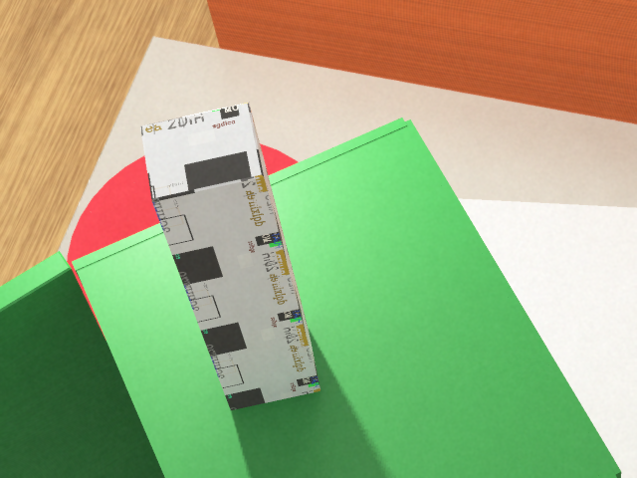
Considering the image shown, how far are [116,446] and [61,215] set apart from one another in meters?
1.09

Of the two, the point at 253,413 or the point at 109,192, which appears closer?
the point at 253,413

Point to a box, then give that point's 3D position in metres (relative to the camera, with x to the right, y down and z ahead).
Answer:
(231, 252), at (-0.037, 0.006, 0.722)

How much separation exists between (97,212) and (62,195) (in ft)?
2.87

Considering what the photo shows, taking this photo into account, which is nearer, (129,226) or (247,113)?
(247,113)

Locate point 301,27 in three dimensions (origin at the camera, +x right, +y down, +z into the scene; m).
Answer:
(-0.016, -0.190, 1.516)

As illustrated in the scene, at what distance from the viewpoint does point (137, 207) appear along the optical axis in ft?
4.23

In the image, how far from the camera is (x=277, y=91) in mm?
1344

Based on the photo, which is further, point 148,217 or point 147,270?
point 148,217

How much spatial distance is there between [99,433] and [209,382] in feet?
0.69

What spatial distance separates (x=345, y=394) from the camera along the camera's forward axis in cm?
84.3

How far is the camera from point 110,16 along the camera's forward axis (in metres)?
2.28

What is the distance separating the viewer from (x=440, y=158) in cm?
129.2

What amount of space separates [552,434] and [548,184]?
47.3cm

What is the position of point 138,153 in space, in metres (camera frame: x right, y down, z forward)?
(-0.142, -0.067, 1.328)

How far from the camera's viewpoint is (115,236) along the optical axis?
1277 millimetres

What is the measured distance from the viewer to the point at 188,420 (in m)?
0.85

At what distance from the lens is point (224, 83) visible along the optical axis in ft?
4.44
